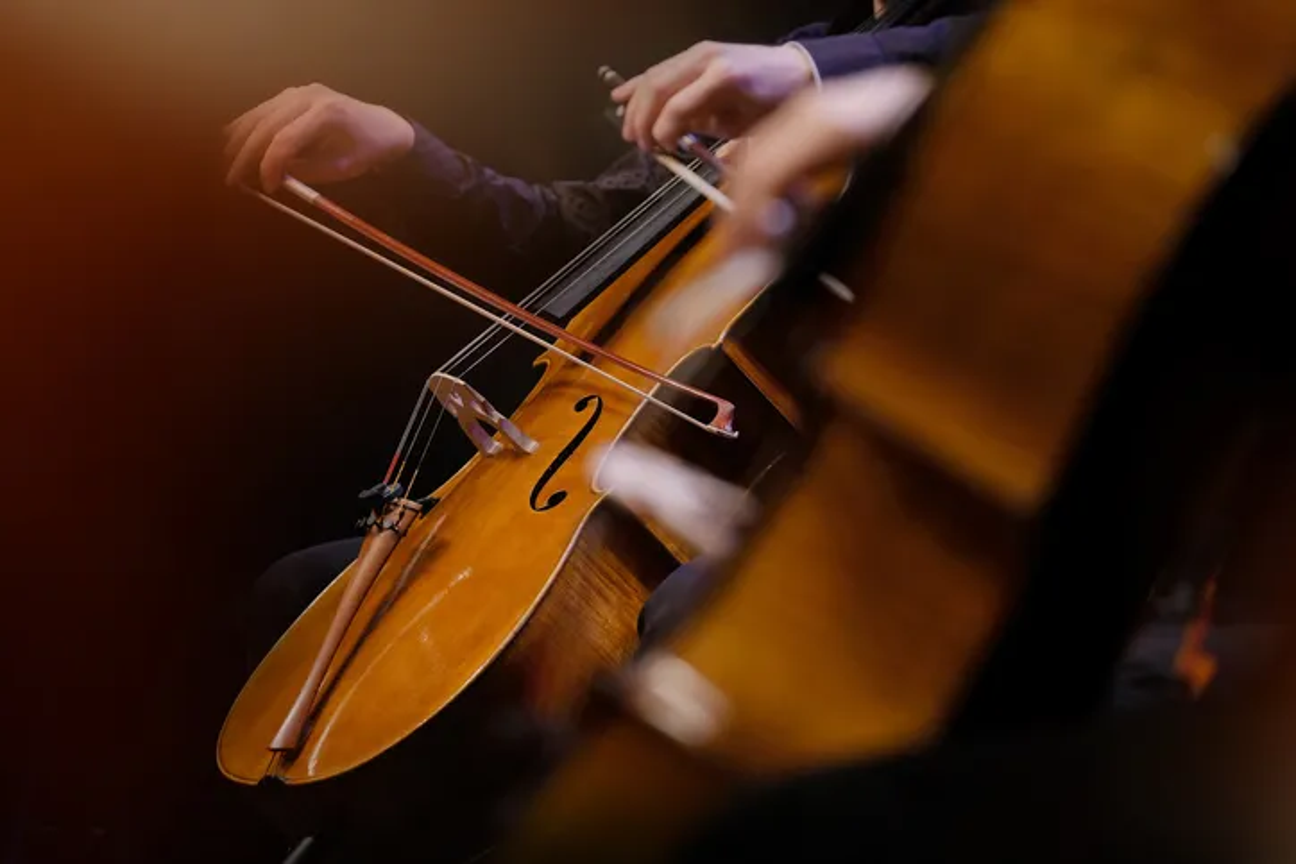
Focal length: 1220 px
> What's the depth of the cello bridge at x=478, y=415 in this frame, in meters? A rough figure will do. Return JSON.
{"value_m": 1.28}
